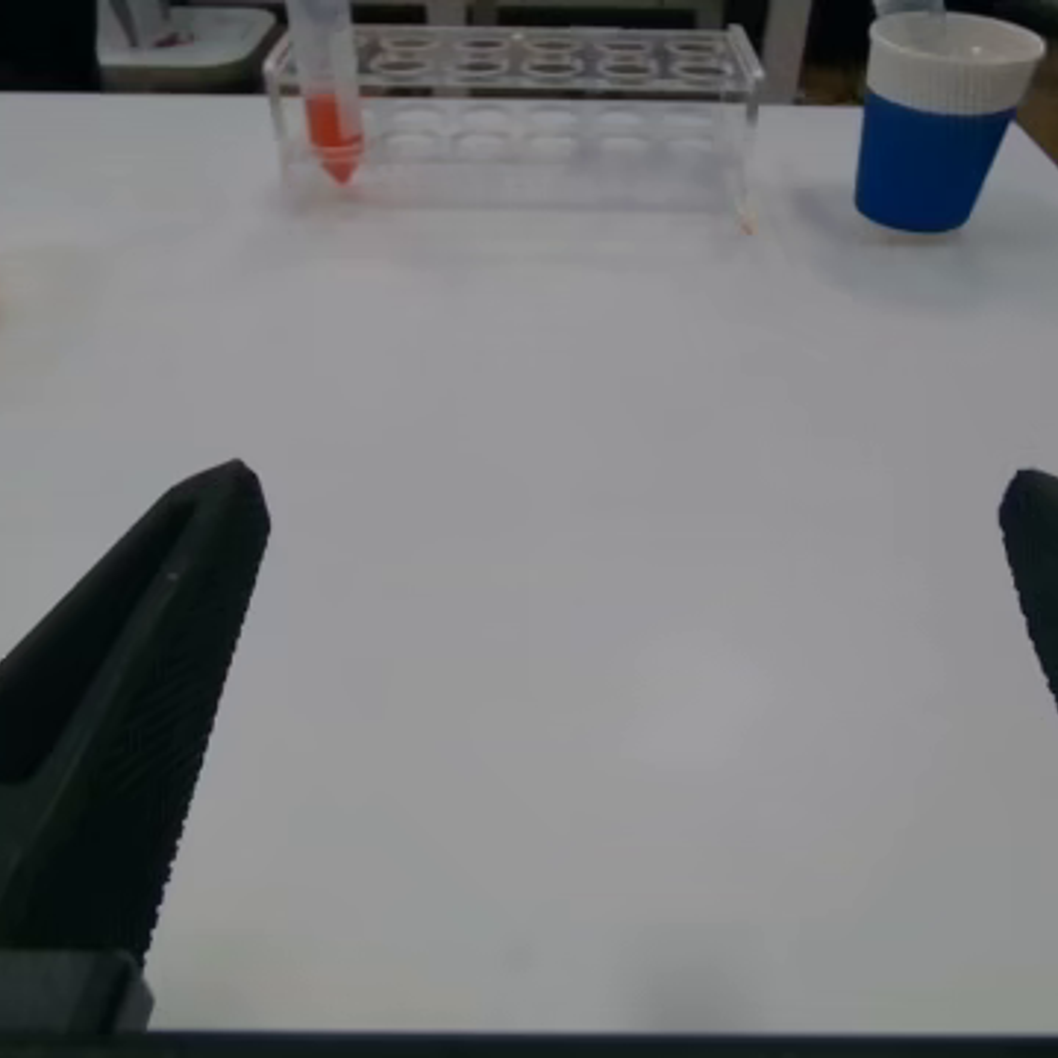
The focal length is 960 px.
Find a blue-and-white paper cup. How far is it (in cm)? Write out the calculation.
Location: (944, 86)
Opposite edges: (866, 116), (1003, 129)
Size in the image = √((1003 − 866)² + (129 − 116)²) = 138 px
True size ≈ 6.2 cm
Depth = focal length × true size / size in the image = 960 × 6.2 / 138 = 43.1 cm
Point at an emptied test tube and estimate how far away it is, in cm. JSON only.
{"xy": [318, 57], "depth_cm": 45.3}
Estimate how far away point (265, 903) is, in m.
0.23
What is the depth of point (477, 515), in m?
0.33
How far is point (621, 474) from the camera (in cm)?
35.0
